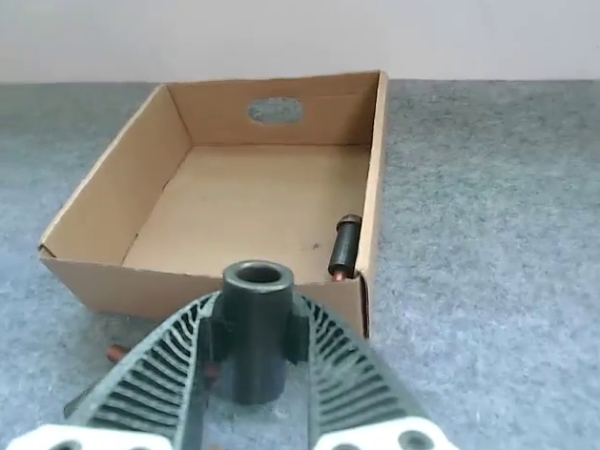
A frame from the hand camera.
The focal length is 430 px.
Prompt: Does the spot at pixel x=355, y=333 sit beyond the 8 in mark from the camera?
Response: No.

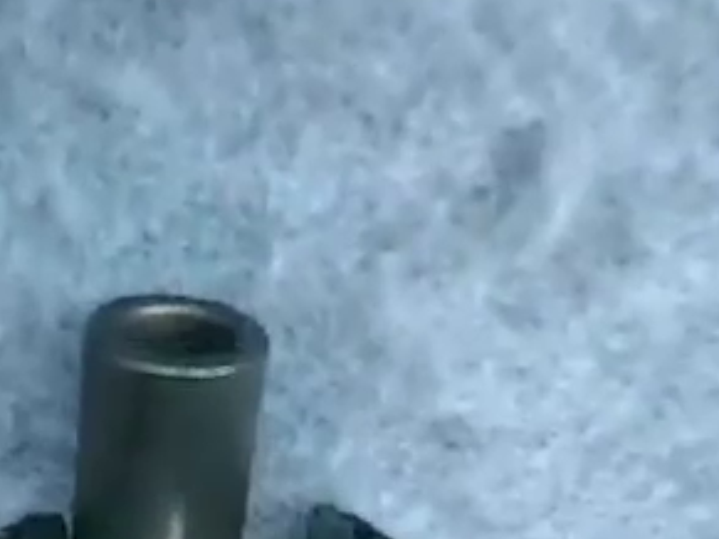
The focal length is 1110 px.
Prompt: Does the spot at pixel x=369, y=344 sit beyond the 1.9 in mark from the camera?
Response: Yes.

